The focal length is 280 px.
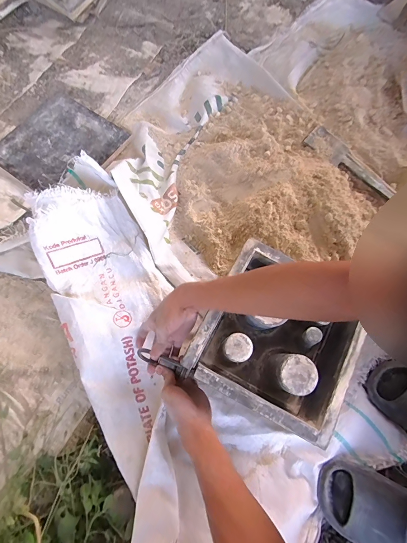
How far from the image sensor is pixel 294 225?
601mm

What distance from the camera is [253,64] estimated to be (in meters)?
0.71

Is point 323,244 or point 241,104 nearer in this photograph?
point 323,244

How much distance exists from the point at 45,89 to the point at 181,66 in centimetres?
35.6

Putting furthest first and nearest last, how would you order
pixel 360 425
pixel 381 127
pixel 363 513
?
pixel 381 127 > pixel 360 425 > pixel 363 513

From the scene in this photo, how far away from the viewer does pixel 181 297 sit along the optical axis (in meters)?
0.44

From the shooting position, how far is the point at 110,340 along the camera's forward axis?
0.53 m

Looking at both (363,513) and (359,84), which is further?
(359,84)

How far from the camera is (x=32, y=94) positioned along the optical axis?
726mm

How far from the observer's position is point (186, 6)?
2.560 ft

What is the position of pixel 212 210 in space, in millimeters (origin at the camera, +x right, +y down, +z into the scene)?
(19, -133, 616)

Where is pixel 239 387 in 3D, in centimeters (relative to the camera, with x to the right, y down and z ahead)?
(5.3, 17.4, 42.8)

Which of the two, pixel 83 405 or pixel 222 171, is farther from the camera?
pixel 222 171

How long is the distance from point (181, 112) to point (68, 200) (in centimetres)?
35.9

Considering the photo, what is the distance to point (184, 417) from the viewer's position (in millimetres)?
426

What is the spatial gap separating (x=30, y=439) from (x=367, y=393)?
62.1 centimetres

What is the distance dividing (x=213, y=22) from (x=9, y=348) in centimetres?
95.1

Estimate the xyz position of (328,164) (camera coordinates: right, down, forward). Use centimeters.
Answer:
(28.2, -24.1, 64.1)

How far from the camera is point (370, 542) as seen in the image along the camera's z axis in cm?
43.9

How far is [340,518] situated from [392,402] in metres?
0.21

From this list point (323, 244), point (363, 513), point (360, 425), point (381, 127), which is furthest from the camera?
point (381, 127)

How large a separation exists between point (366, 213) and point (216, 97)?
450 mm

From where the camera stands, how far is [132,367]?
535 mm
